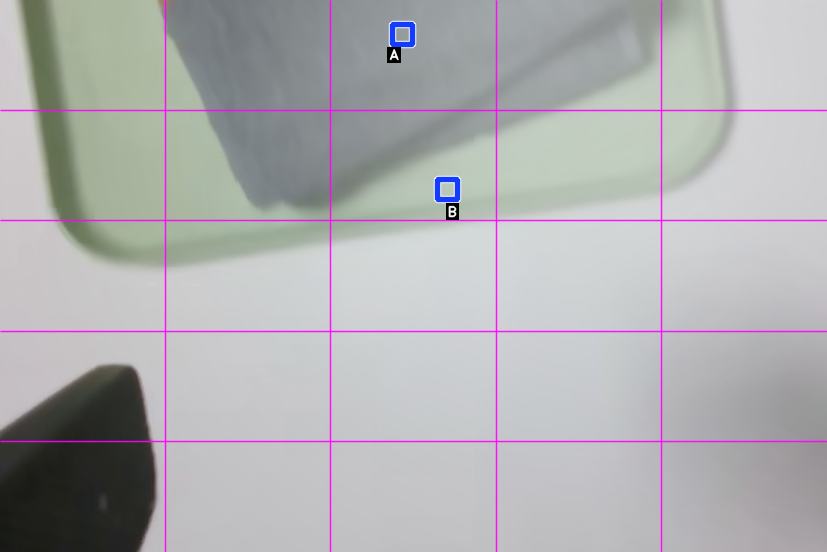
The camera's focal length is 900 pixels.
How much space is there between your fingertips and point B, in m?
0.236 m
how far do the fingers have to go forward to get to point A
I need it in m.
0.208 m
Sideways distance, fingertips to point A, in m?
0.030 m to the left
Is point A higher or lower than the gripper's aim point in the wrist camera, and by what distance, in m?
0.007 m up
